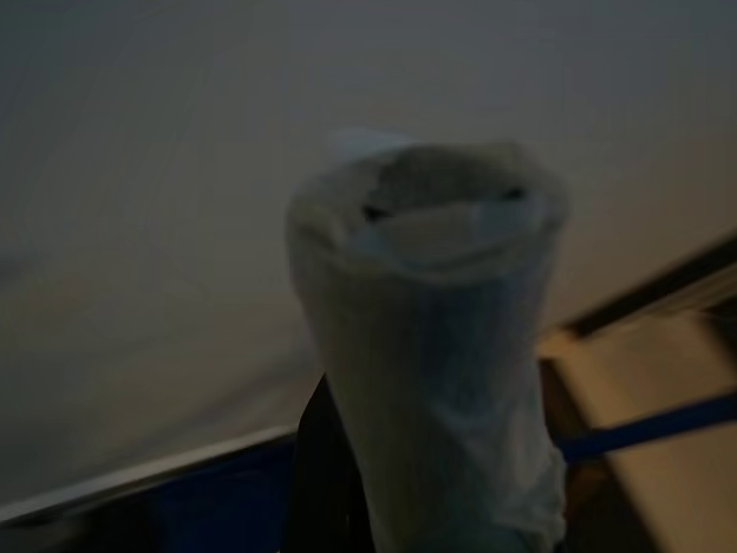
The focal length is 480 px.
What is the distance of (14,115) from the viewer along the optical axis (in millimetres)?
82

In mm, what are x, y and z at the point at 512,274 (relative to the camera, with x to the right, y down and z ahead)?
(18, 0, 59)

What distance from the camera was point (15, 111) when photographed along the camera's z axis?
0.267 ft

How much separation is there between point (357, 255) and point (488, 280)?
0.052 feet

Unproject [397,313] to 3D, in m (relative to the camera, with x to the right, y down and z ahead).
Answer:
(0.003, 0.004, 0.057)

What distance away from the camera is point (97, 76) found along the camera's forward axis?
0.082 metres

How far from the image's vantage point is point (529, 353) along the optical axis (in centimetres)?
6.5

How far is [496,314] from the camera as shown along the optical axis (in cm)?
5.9

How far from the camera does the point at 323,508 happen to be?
62 mm

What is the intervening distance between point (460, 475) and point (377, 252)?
29mm

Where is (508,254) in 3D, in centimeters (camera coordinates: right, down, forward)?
(1.7, -0.3, 6.0)

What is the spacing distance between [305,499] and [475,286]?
0.036m

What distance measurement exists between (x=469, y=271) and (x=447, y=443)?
21 mm

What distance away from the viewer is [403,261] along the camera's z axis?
0.189 feet

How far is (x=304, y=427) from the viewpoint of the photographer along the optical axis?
0.071m

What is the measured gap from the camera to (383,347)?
57mm
